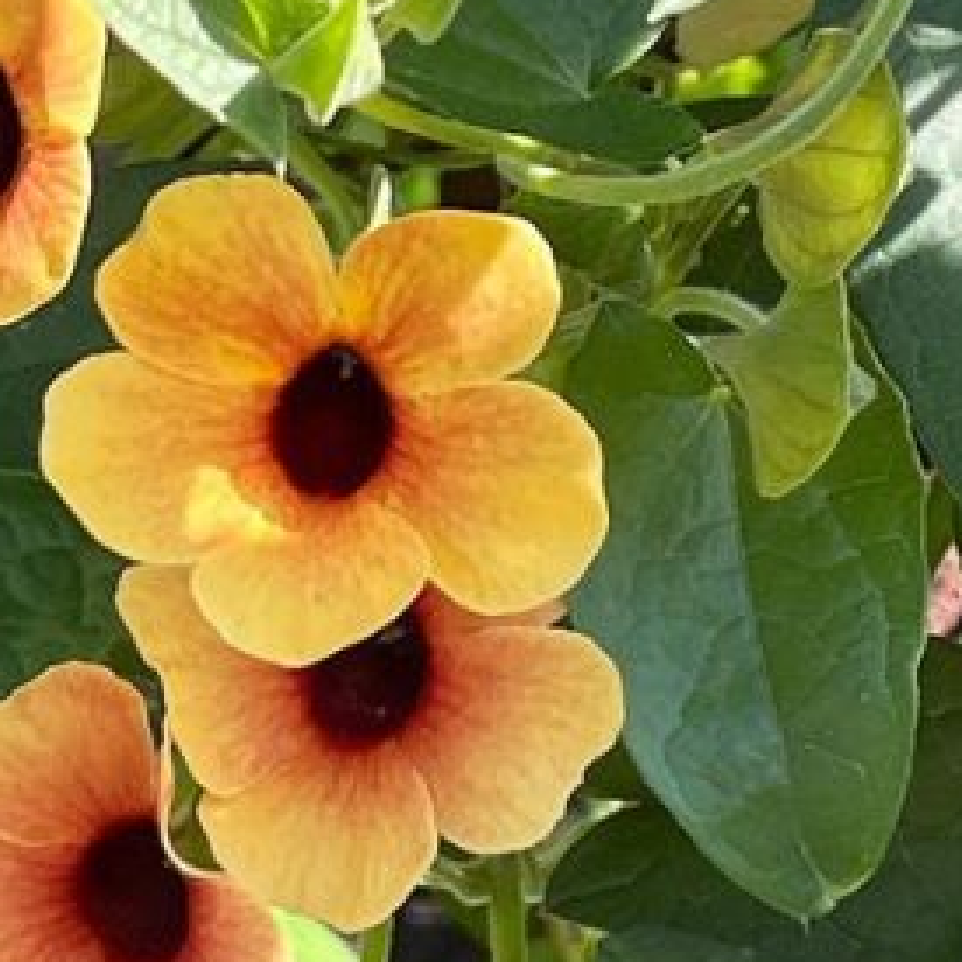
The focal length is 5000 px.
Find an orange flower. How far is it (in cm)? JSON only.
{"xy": [327, 414], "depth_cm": 33.7}
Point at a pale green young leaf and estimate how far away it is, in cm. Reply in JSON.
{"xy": [757, 617], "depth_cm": 35.6}
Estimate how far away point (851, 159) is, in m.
0.336
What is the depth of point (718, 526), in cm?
35.7
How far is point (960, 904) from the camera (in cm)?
40.7
